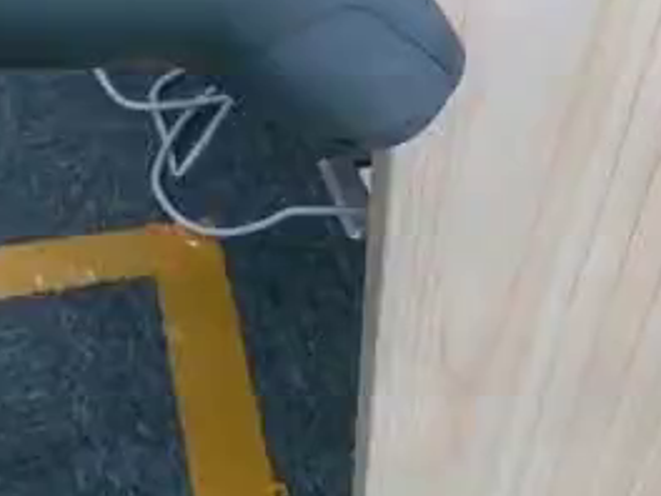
How far is the spot at pixel <211, 116> from me, looking through this camera (millimeters)? Format: JSON
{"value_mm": 1174}
depth of the spot at pixel <532, 26>
I need it in millimeters. Format: JSON
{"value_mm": 234}
distance the spot at pixel <557, 118> and the spot at pixel <534, 329>
I need it in millimeters. Format: JSON
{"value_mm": 80}
is the spot at pixel <557, 118> closer than 600 mm to the camera
Format: JSON
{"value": true}
Which object lies further away from the lens, the spot at pixel <534, 329> or the spot at pixel <174, 159>? Format: JSON
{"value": "spot at pixel <174, 159>"}
For the log: distance between the spot at pixel <113, 234> and the spot at pixel <532, 26> (millimeters)? Format: JSON
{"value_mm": 852}
Less than 700 mm between the lens and the spot at pixel <284, 281>? Format: JSON
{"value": false}
